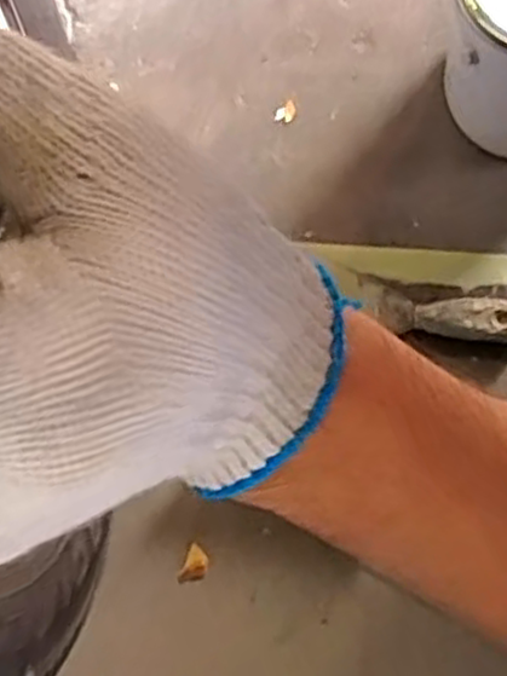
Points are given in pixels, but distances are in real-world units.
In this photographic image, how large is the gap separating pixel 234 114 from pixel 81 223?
648 millimetres

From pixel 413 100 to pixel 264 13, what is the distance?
17.2 cm

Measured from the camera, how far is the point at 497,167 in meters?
0.71

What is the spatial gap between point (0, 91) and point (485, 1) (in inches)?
21.23

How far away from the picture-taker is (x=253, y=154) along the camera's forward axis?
29.70 inches

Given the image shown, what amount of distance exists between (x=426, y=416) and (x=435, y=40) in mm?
633

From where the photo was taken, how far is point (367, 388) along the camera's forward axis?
0.20m

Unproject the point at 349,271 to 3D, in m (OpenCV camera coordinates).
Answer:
(0.080, -0.056, 0.702)

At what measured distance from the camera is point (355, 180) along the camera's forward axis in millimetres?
725

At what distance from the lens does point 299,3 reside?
79.5cm

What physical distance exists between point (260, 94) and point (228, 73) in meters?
0.04

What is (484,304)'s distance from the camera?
2.155 ft

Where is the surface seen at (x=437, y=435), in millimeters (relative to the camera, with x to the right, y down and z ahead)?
(45, 23, 208)

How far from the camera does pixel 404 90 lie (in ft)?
2.46

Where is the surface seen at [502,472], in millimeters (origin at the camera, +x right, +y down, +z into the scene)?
(64, 33, 219)

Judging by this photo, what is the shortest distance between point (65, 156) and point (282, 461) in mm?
86

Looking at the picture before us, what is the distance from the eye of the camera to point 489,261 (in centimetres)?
68.8

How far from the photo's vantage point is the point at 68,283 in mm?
139
